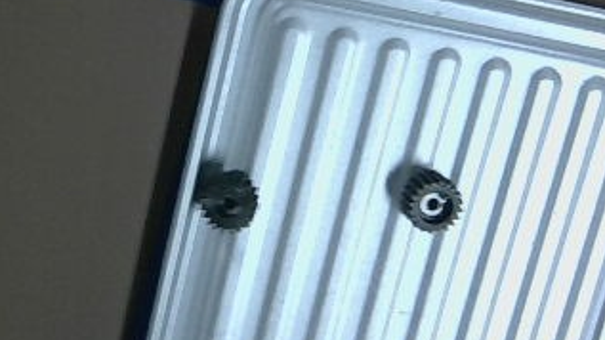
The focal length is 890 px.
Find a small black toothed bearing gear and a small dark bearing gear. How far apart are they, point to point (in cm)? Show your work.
Small black toothed bearing gear: at (430, 195), depth ≈ 33.9 cm
Small dark bearing gear: at (226, 193), depth ≈ 33.2 cm
Difference across the image ≈ 7.8 cm
Depth difference = 33.9 - 33.2 = 0.7 cm
Total distance = √(difference across the image² + depth difference²) = √(7.8² + 0.7²) = 7.8 cm
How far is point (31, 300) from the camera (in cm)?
35.1
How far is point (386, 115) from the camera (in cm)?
34.2
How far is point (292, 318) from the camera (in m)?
0.354
